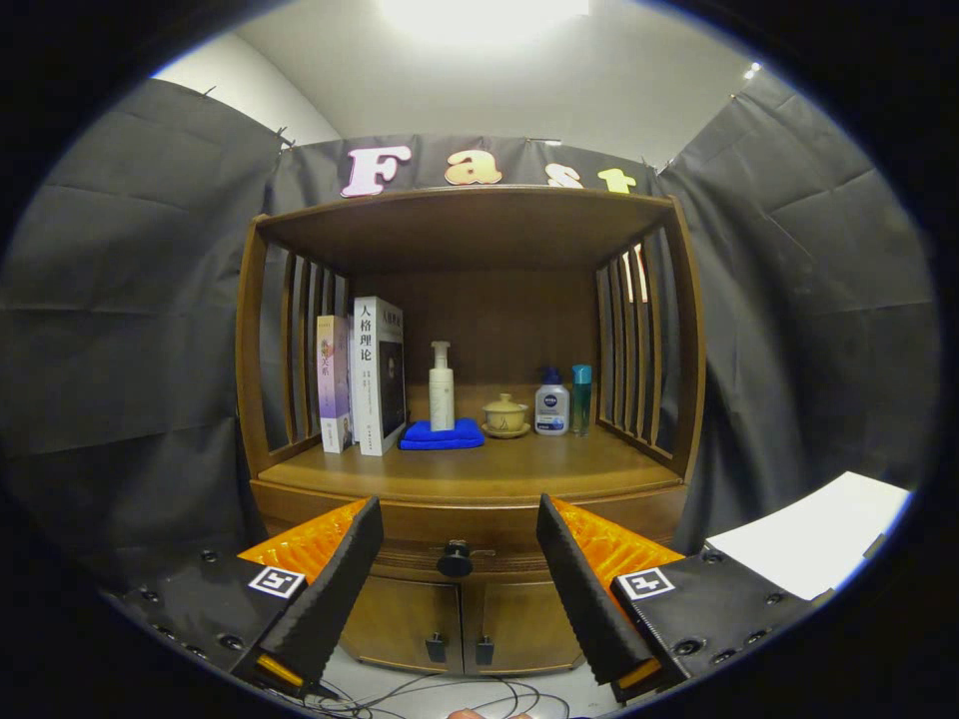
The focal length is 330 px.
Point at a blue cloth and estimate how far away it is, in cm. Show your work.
Position in the image: (463, 437)
Edge pixels: (403, 436), (481, 432)
Size in the image = sqrt((481 - 403)^2 + (436 - 432)^2) = 78 px
Real size ≈ 12.3 cm
Distance from the camera = focal length * real size / size in the image = 330 * 12.3 / 78 = 52.0 cm
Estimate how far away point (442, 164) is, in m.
1.10
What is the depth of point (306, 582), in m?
0.06
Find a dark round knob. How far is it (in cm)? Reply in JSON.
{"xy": [454, 562], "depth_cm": 26.8}
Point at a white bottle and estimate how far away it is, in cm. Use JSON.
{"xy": [441, 375], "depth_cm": 56.2}
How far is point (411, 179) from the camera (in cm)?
107.2
